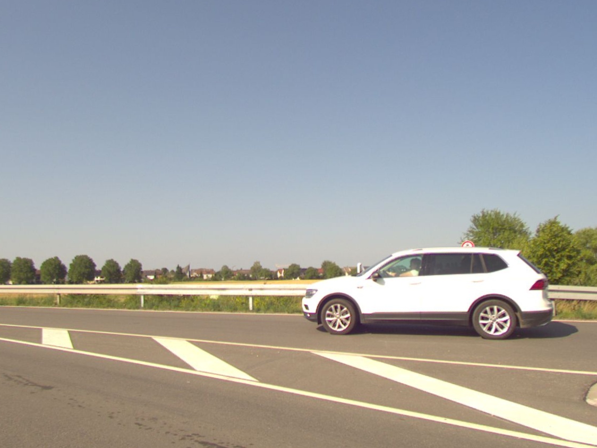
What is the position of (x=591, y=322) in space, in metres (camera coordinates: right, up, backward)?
(4.84, -1.59, -9.04)

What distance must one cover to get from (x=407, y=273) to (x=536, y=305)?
2.23 metres

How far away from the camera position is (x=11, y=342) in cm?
959

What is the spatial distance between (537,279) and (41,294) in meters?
16.7

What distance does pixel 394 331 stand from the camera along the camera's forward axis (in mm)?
9826

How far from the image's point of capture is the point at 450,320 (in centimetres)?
959

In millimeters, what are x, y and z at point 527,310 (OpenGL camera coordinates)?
(3867, -1423, -9180)

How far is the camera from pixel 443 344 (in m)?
9.05

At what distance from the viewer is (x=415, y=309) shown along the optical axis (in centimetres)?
973

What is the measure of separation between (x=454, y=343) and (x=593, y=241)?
3283 inches

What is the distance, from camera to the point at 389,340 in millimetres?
9455

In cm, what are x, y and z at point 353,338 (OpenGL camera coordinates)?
(99, -204, -965)

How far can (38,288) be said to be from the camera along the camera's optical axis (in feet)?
62.6

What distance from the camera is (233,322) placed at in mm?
12503

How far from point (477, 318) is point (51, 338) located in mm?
8108

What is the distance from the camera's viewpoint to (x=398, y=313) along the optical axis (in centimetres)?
981

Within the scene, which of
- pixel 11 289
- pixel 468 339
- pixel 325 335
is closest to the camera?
pixel 468 339

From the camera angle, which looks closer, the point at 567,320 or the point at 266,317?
the point at 567,320

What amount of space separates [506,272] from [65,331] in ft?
30.1

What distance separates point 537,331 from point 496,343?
75 cm

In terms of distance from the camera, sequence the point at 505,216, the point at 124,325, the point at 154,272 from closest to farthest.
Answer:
the point at 124,325 < the point at 154,272 < the point at 505,216

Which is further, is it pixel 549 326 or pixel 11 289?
pixel 11 289

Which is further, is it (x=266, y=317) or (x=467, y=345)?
(x=266, y=317)
